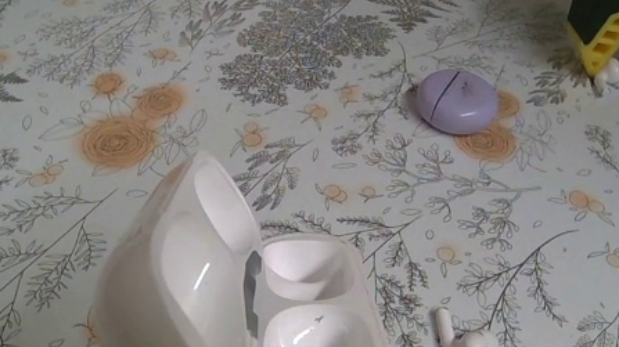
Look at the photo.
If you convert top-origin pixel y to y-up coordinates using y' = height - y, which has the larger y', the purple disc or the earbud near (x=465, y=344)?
The purple disc

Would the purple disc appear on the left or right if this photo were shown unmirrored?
Right

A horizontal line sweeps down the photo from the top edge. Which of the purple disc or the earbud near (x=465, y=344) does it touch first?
The purple disc

